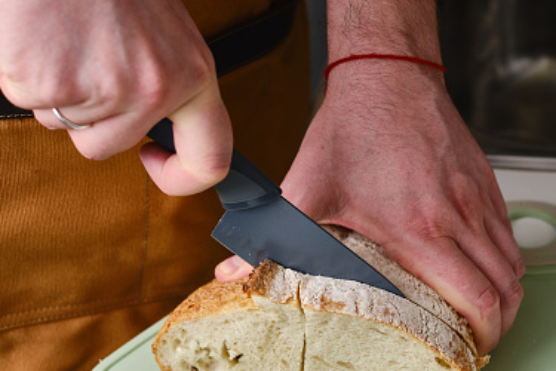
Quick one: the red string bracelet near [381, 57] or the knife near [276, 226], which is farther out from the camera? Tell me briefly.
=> The red string bracelet is further.
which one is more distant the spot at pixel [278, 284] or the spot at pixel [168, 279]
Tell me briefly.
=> The spot at pixel [168, 279] is farther.
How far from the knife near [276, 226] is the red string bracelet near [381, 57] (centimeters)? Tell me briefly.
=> approx 15.1 cm
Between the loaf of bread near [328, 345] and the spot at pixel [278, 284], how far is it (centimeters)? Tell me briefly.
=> They're about 4.2 cm apart.
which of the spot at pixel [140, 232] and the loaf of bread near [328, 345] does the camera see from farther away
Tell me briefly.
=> The spot at pixel [140, 232] is the farther one.
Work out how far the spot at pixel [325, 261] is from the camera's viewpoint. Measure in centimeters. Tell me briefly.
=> Roughly 54.0 cm.
